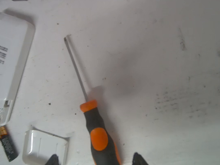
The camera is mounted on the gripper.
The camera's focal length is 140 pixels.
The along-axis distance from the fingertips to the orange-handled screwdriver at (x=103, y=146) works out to 1 in.
